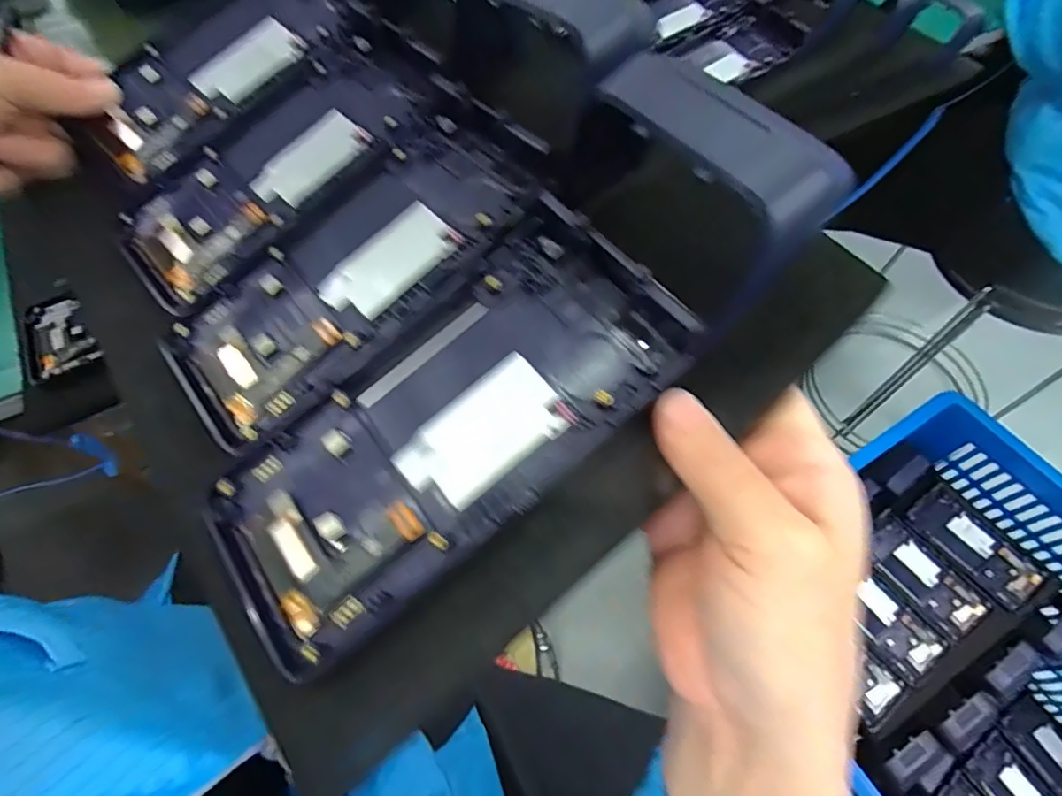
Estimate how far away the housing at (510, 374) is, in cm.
18.2
